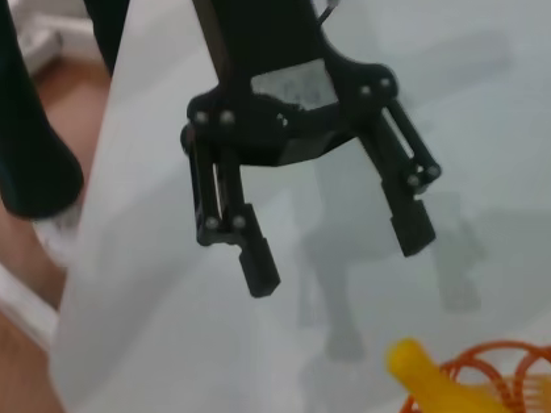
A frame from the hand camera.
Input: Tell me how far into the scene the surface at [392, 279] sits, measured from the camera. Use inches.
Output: around 15.7 inches
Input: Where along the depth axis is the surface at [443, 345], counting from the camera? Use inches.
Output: around 14.4 inches
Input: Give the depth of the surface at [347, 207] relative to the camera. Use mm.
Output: around 440 millimetres
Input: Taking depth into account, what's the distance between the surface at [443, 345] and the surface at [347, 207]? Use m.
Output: around 0.105 metres
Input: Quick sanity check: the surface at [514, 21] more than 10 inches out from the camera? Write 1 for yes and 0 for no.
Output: 1
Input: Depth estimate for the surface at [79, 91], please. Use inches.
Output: around 80.7 inches
